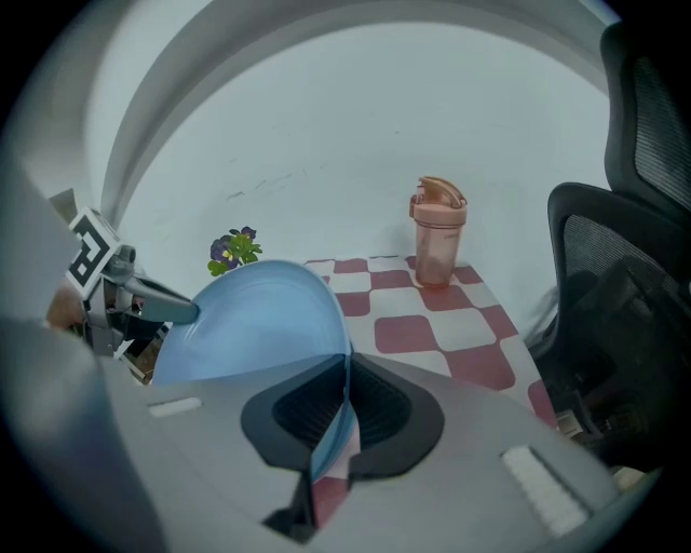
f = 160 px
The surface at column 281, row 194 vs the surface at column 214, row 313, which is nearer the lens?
the surface at column 214, row 313
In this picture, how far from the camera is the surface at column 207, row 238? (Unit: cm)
49.9 centimetres
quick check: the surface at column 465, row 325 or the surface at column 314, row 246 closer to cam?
the surface at column 465, row 325
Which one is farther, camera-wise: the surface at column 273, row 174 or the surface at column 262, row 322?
the surface at column 273, row 174
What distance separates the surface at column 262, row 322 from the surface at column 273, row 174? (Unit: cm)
37.0 centimetres
